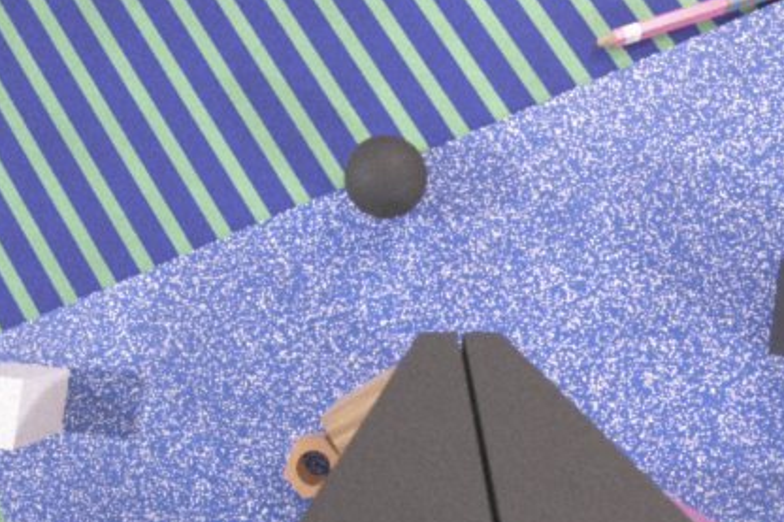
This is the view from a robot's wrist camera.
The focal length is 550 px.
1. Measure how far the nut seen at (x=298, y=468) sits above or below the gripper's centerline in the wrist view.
down: 160 millimetres
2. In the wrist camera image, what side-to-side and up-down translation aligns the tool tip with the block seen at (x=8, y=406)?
left: 189 millimetres, down: 125 millimetres
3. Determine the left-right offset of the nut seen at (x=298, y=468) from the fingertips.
left: 58 millimetres
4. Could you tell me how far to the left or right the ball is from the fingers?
left: 15 millimetres
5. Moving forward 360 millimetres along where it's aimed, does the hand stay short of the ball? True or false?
false
